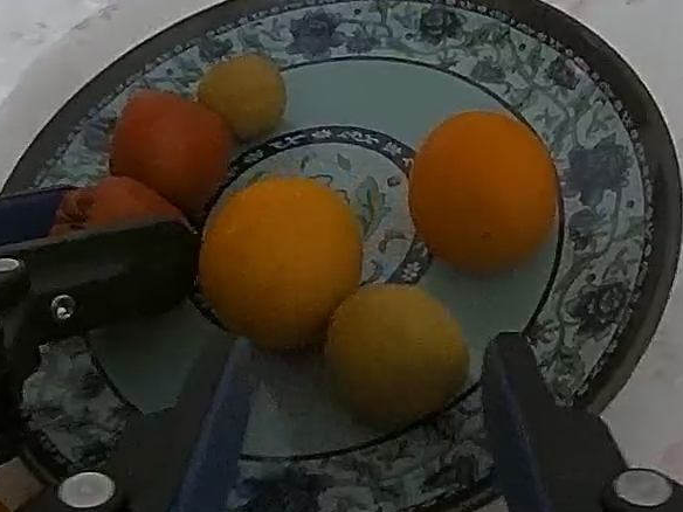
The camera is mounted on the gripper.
Euclidean the blue floral plate at (378, 55)–the orange at (482, 181): 8.4cm
width (the orange at (482, 181)): 3.1cm
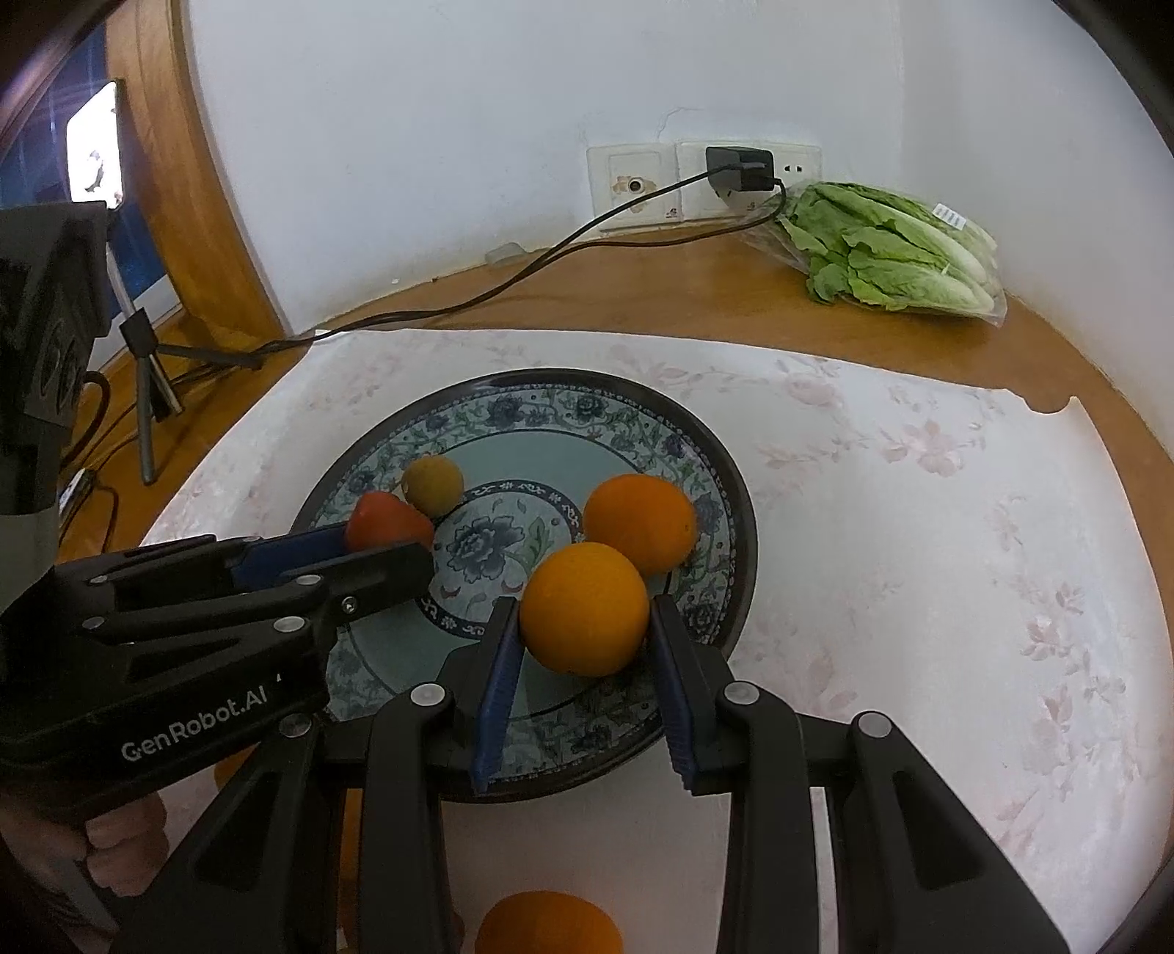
Euclidean the orange at (585, 601)–the blue-and-white patterned plate at (536, 439): 10.3cm
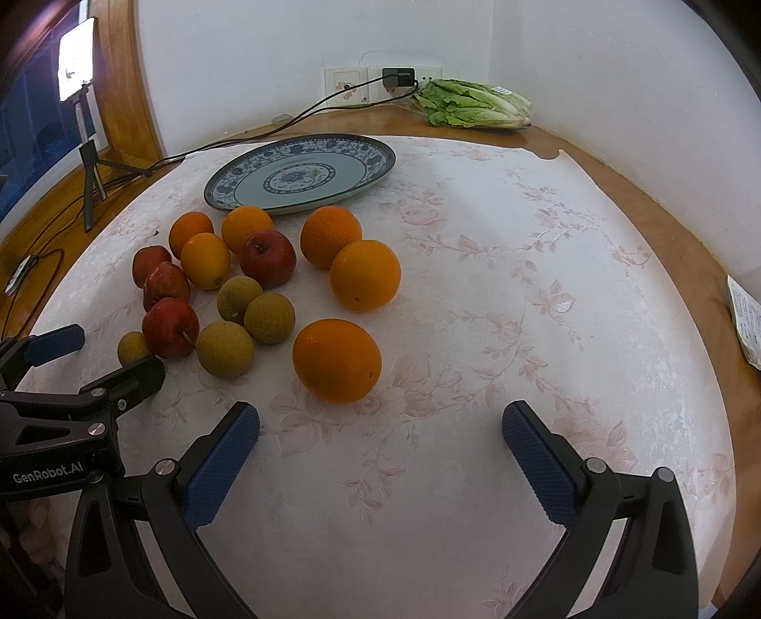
Euclidean the orange at (336, 357)–the blue patterned plate at (305, 173): 21.5cm
